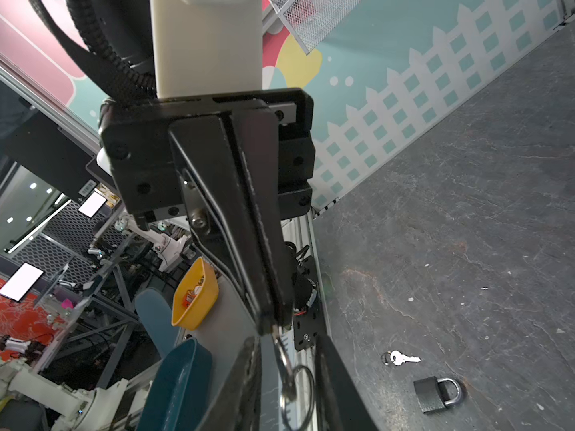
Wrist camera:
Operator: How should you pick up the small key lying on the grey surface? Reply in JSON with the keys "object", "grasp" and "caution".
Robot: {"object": "key", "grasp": "pinch the wider head between the fingertips", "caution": "it is thin and lies flat, so approach slowly and avoid pressing hard into the surface"}
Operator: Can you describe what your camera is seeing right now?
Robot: My black gripper is in front of a dark grey surface with a small key and a padlock on it, with a pastel-patterned wall behind and yellow and teal bins to the left.
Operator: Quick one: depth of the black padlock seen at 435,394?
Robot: 32.5 cm
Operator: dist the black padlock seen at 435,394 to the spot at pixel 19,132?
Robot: 108.3 cm
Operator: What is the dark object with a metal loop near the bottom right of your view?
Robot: It is a black padlock with a silver shackle.
